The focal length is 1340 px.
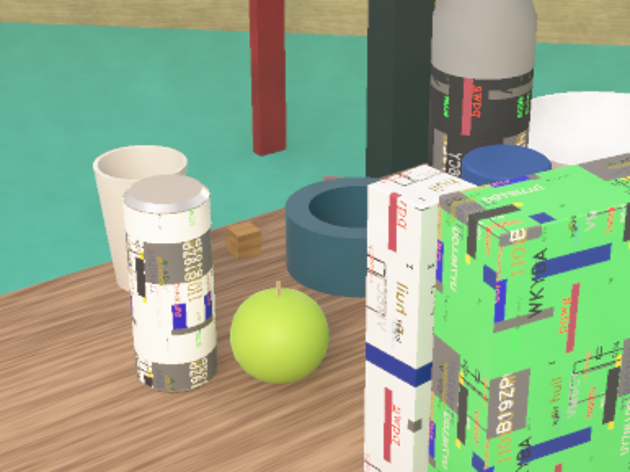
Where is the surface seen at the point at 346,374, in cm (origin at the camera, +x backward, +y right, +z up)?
(-88.7, 2.1, -9.2)

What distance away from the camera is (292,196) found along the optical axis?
1.029 m

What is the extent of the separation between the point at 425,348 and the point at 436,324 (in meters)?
0.020

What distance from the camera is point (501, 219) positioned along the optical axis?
2.143ft

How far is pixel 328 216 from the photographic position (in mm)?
1050

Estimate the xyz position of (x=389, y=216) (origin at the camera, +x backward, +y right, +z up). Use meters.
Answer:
(-0.704, 0.039, 0.010)

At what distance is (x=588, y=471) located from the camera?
73.7 centimetres

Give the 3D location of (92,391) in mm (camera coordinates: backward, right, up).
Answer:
(-871, -144, -100)

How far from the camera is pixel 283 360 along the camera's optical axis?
846 millimetres

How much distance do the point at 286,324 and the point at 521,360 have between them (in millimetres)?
208

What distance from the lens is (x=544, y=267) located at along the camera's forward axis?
2.164 ft

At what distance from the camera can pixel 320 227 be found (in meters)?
0.979

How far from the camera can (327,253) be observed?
974 millimetres

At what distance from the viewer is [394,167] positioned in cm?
292.9
